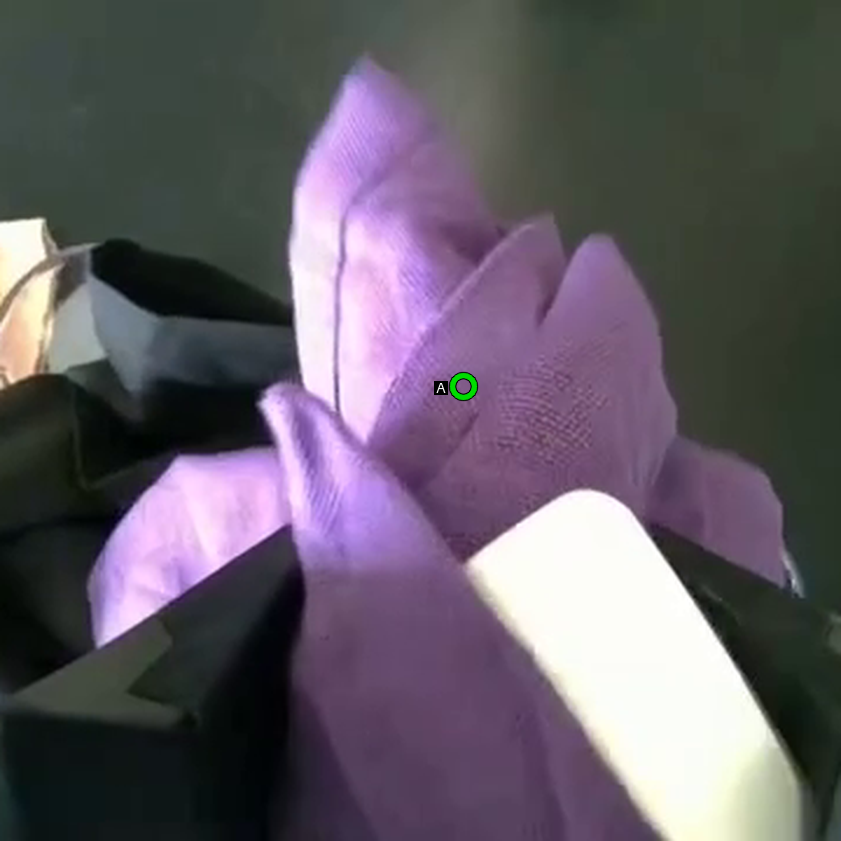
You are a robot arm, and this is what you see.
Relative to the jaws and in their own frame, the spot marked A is 0.1 inches left, 1.0 inches up and 0.1 inches forward.
